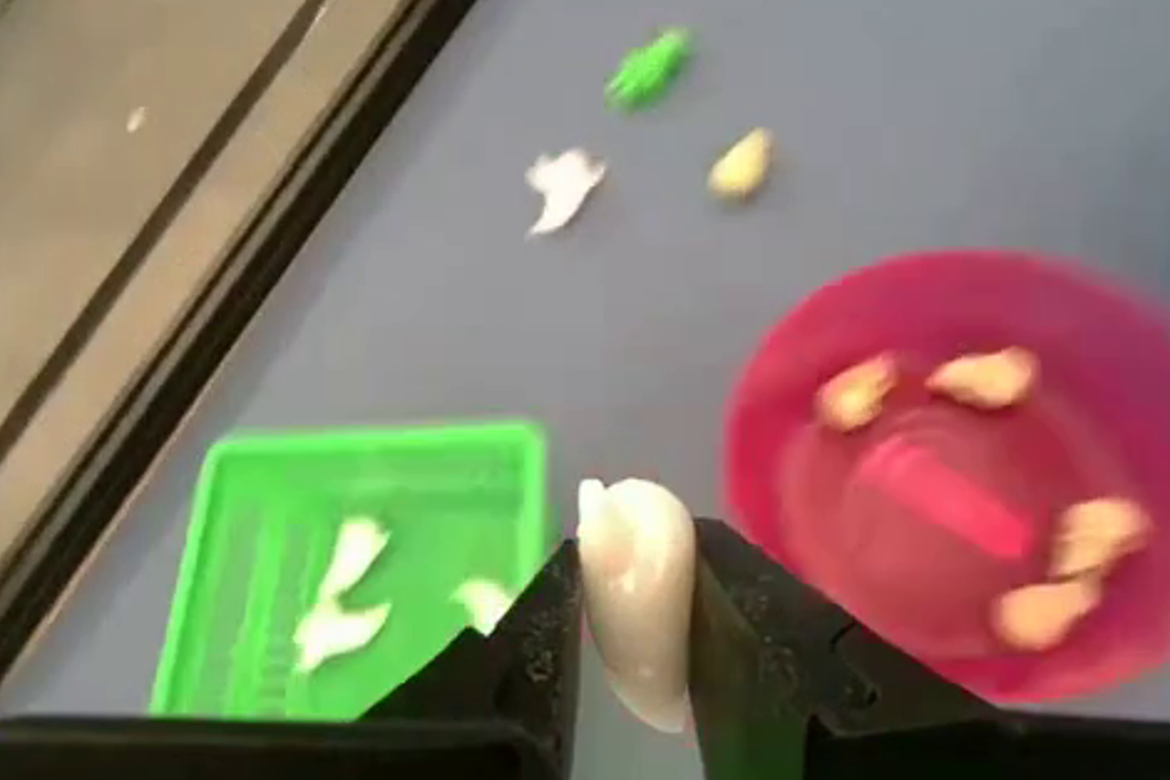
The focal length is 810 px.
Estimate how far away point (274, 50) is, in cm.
173.2
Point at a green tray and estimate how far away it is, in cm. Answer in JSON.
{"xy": [443, 485], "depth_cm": 26.0}
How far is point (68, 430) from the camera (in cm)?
148.3
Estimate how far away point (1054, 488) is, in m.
0.228
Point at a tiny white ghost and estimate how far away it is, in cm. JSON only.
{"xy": [565, 177], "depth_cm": 31.3}
